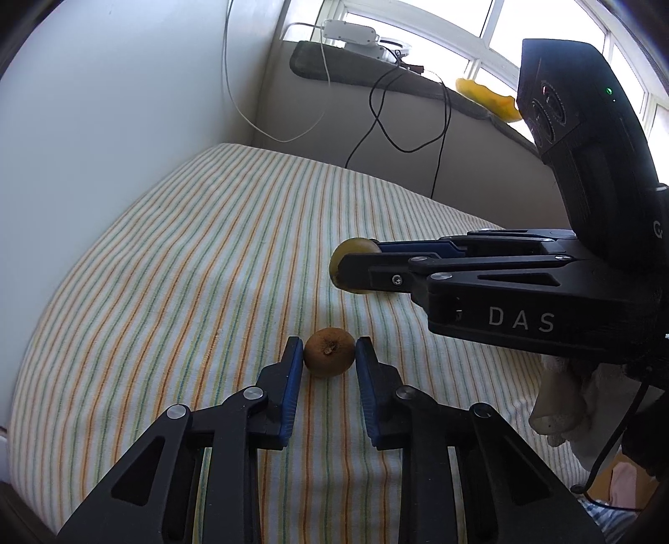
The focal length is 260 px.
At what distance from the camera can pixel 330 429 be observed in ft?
0.355

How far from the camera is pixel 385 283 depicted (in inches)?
4.57

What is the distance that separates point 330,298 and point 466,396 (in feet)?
0.372

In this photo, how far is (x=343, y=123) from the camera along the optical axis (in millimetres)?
441

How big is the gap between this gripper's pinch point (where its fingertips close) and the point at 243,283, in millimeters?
67

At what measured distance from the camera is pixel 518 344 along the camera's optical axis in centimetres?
5.5

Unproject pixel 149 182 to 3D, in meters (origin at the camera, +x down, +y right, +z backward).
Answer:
(-0.095, -0.182, -0.198)

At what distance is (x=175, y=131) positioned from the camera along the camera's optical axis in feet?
0.684

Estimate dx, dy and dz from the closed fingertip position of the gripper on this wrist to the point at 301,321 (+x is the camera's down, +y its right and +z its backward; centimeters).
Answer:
(-0.9, -1.6, -1.7)

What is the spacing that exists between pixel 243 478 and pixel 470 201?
0.652 meters

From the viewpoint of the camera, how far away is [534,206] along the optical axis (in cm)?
50.6

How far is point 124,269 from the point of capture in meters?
0.134

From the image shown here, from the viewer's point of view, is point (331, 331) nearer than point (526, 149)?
Yes

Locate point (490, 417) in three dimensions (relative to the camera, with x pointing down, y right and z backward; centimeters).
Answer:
(4.4, 5.0, -5.9)

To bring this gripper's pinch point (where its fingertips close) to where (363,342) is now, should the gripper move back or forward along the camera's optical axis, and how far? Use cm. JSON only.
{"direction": "back", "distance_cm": 2.0}

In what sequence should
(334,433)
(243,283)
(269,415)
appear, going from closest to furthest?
(269,415)
(334,433)
(243,283)

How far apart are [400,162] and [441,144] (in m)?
0.100

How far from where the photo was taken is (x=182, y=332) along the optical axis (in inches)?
4.74

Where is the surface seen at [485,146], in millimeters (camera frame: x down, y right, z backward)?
(-289, 345, -435)

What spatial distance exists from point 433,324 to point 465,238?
0.271 ft

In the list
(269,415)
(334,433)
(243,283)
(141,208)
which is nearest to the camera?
(269,415)

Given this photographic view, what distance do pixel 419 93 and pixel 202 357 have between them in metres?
0.532

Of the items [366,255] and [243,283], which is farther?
[243,283]

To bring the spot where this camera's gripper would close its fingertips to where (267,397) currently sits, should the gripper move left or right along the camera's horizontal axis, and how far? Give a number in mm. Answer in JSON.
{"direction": "left", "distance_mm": 20}

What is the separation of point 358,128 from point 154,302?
1.557 feet

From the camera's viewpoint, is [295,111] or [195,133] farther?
[295,111]

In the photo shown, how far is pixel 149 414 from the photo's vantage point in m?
0.084
